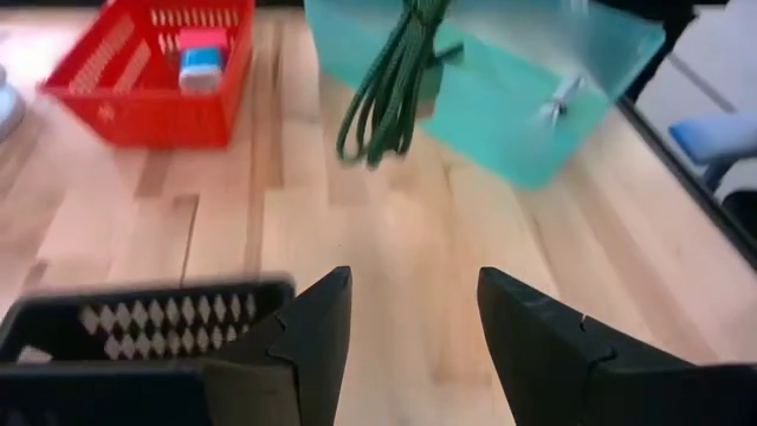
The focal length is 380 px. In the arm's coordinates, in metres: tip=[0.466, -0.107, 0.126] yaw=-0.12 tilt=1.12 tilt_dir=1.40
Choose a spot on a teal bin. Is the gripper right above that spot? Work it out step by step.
Teal bin: at (545, 46)
Where the gripper would land: (385, 406)
Gap right in the image ≈ 0.158 m
Gap up in the image ≈ 0.320 m
Image right, in the arm's axes = (cos(yaw), sin(yaw)) = (cos(-0.12), sin(-0.12)) = (0.993, -0.120)
Image up, in the arm's axes = (-sin(yaw), cos(yaw)) = (0.120, 0.993)
Move = gap right × image right + gap up × image up = 0.158 × (0.993, -0.120) + 0.320 × (0.120, 0.993) = (0.195, 0.299) m
New position = tip + move = (0.466, -0.107) + (0.195, 0.299) = (0.661, 0.192) m
Distance to move = √(0.195² + 0.299²) = 0.357 m
Lined up (within 0.02 m)? 0.357 ≥ 0.02, so no
